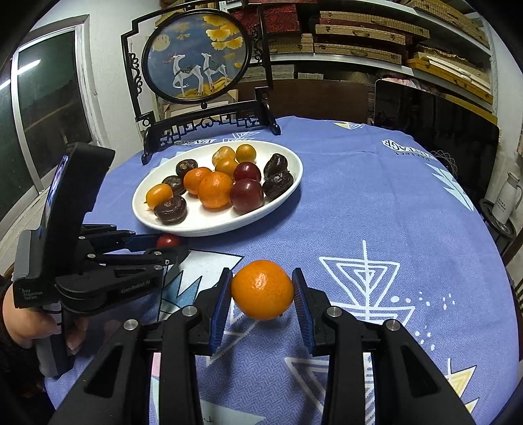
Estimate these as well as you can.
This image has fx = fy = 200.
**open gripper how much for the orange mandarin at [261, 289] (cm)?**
3.3

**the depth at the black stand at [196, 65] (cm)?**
40.1

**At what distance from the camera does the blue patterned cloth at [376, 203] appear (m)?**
0.244

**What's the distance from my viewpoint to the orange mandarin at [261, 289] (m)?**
0.102

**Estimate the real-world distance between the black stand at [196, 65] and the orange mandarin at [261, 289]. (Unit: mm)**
578

